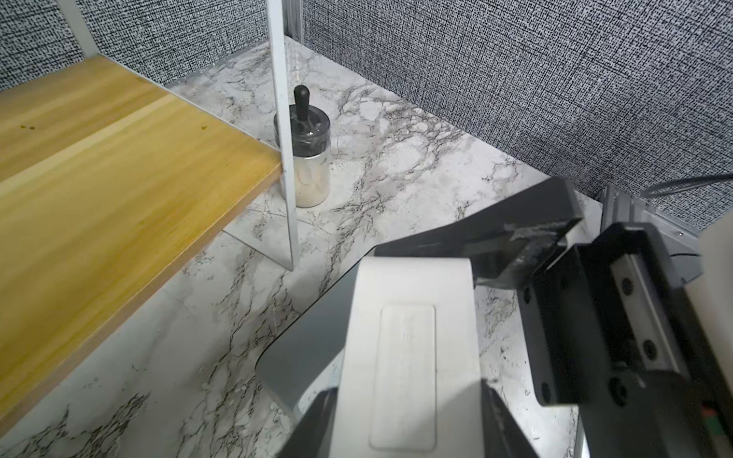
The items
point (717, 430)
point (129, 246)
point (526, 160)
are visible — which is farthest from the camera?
point (526, 160)

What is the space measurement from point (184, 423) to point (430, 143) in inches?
18.53

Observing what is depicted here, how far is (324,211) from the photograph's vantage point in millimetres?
438

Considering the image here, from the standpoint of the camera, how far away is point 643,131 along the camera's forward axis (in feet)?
1.592

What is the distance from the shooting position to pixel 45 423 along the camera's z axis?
0.945ft

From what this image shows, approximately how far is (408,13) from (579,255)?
1.956ft

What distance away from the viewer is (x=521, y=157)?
62.5cm

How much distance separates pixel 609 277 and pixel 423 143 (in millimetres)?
465

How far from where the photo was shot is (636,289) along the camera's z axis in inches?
3.89

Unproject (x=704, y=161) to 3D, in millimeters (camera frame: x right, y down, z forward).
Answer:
(543, -102, 461)

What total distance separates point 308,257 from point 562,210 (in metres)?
0.322

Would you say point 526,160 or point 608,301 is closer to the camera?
point 608,301

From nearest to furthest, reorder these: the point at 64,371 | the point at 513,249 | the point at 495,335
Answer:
the point at 513,249
the point at 64,371
the point at 495,335

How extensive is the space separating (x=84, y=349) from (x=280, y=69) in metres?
0.173

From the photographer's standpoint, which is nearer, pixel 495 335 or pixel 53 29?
pixel 495 335

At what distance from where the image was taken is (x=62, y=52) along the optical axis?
45.3cm

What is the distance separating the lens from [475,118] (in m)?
0.630

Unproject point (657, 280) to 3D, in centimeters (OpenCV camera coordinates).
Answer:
(9.6, 1.6, 9.7)

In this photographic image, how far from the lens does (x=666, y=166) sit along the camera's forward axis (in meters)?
0.495

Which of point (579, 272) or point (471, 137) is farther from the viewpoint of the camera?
point (471, 137)

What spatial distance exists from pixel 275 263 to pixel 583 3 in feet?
1.786

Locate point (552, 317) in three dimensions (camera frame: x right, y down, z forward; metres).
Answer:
(0.078, 0.035, 0.129)

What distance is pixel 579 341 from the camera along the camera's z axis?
11.4 centimetres
